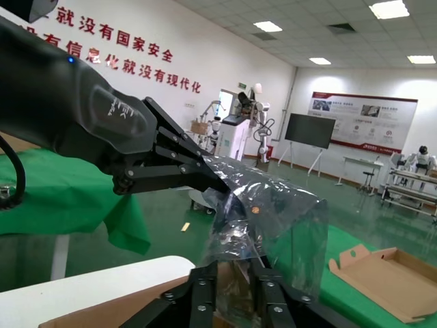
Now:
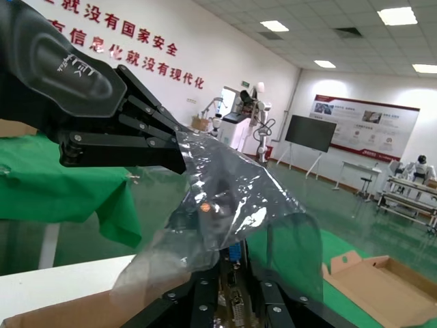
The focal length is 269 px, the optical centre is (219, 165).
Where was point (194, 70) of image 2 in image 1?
[190, 74]
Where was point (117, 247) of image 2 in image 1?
[127, 254]
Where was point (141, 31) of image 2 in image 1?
[135, 39]
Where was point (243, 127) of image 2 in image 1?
[243, 129]
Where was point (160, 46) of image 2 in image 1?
[156, 53]
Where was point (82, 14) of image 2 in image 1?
[77, 27]
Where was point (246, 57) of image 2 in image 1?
[242, 59]
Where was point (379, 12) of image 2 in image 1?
[371, 7]
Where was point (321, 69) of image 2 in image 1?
[316, 66]
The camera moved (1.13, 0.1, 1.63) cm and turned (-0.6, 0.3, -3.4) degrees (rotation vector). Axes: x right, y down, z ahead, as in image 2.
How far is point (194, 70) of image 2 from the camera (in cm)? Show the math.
Match in image 1: (190, 74)
Lens distortion: small
Without the rotation = (190, 74) rotated by (0.6, -0.3, 3.4) degrees = (194, 69)
Parallax in y = 69 - 70 = -1 px, too small to triangulate
Estimated depth ~ 657.0 cm
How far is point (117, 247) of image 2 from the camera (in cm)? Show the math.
Match in image 1: (127, 254)
Lens distortion: small
Without the rotation = (127, 254) rotated by (0.6, -0.3, 3.4) degrees = (121, 245)
Parallax in x = 121 - 117 = 4 px, too small to triangulate
Estimated depth ~ 198.3 cm
